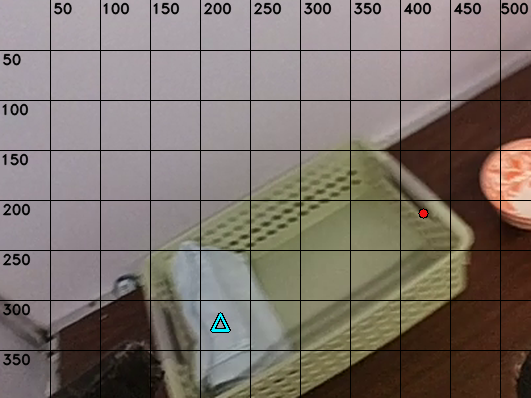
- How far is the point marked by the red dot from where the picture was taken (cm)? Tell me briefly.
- 43.0 cm, roughly.
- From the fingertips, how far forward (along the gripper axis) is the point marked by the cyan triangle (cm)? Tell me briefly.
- 22.2 cm along the approach axis.
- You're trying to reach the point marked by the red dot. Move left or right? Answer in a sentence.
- That's right.
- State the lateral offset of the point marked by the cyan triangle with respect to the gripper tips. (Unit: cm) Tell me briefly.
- Roughly 10.7 cm to the left.
